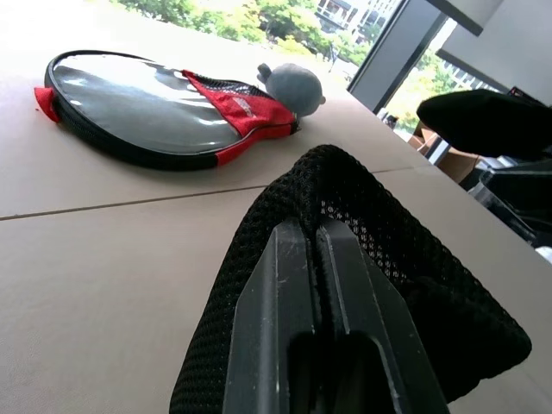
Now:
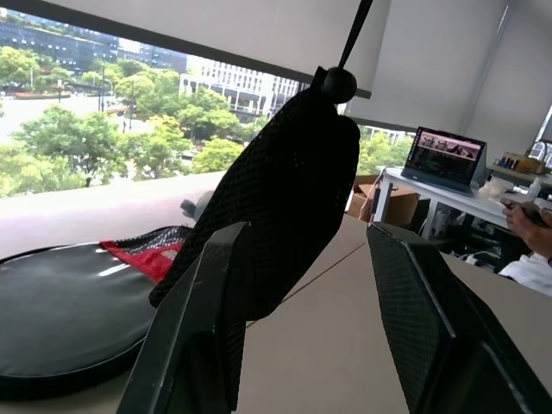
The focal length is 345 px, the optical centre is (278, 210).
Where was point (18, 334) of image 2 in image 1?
[109, 106]
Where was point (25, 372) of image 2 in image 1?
[115, 132]
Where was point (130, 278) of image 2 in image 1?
[203, 106]
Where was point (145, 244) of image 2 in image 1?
[218, 87]
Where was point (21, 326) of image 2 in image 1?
[111, 102]
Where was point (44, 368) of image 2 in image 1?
[129, 136]
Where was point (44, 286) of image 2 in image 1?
[131, 83]
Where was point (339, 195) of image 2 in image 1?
moved
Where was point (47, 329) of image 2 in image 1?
[132, 112]
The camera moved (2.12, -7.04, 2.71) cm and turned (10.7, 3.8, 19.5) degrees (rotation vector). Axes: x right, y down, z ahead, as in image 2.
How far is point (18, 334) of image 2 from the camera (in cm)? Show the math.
Match in image 1: (109, 106)
Lens distortion: small
With the camera's turn undone = (109, 106) rotated by (-10.7, -3.8, -19.5) degrees = (69, 236)
Shift in y = 236 − 334 = -98 px
Pixels from centre = 236 − 210 = 26 px
Depth = (focal length × move down − pixels from centre × move ahead) ÷ shift = (345 × (-7.04) − 26 × 2.71) ÷ (-98) = (-2428.8 − 70.46) ÷ (-98) = -2499.26 ÷ (-98) = 25.5 cm
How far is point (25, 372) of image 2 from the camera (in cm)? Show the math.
Match in image 1: (115, 132)
Lens distortion: small
With the camera's turn undone = (115, 132) rotated by (-10.7, -3.8, -19.5) degrees = (82, 259)
Shift in y = 259 − 372 = -113 px
Pixels from centre = 259 − 210 = 49 px
Depth = (focal length × move down − pixels from centre × move ahead) ÷ shift = (345 × (-7.04) − 49 × 2.71) ÷ (-113) = (-2428.8 − 132.79) ÷ (-113) = -2561.59 ÷ (-113) = 22.7 cm
